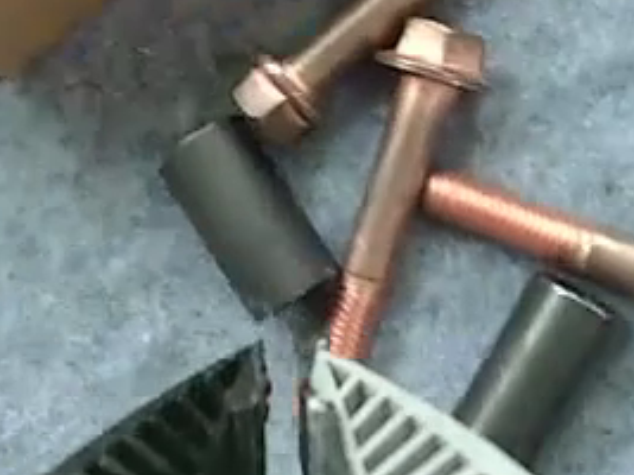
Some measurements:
From this view, does the black sleeve at (248,214) appear wider than 3 cm?
Options: No | Yes
No
Is the copper bolt at (390,172) sitting left or right of the black sleeve at (248,214) in the photo?
Options: right | left
right
